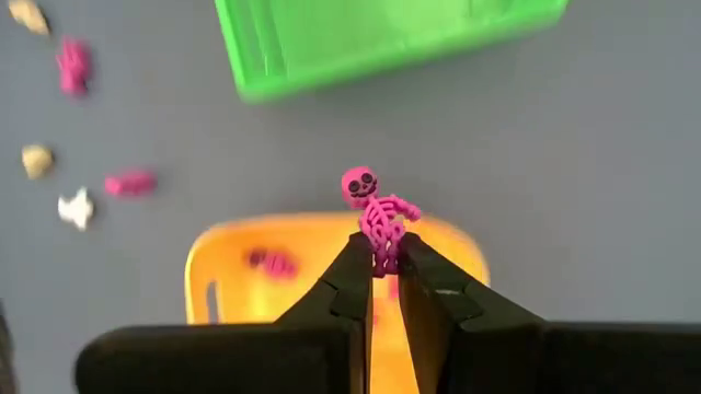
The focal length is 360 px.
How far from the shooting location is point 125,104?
0.247 m

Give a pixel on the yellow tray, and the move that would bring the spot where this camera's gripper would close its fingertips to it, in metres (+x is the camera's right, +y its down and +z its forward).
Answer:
(219, 263), offset (-0.086, 0.021, 0.102)

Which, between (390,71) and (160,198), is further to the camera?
(160,198)

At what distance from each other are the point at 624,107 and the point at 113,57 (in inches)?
12.66

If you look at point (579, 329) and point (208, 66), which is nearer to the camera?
point (579, 329)

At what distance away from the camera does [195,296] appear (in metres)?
0.194

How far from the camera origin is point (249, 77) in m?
0.169

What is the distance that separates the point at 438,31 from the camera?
203 mm

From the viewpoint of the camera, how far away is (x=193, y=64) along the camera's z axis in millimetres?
234

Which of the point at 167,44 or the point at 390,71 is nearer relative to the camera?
the point at 390,71

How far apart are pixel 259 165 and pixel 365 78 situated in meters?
0.089

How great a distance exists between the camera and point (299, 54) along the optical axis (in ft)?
0.709

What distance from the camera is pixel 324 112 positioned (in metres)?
0.223

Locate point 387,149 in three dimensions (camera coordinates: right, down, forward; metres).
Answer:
(0.024, -0.029, 0.220)

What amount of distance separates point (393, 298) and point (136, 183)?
184 millimetres

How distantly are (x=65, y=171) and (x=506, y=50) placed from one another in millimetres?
314

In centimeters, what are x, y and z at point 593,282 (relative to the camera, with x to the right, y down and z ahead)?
(14.6, 5.2, 20.9)

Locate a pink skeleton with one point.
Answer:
(377, 211)

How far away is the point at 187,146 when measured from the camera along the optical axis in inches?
9.56
